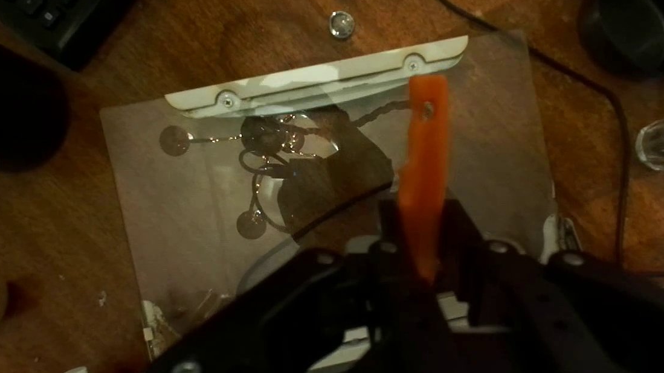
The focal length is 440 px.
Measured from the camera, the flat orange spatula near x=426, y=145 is 147mm away.
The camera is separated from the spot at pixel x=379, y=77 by 283mm.
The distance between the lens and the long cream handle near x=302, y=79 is 278mm.
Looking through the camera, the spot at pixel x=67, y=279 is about 307mm away.
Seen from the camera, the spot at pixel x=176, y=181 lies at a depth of 304mm.
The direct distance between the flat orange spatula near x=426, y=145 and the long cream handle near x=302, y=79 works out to 150mm.
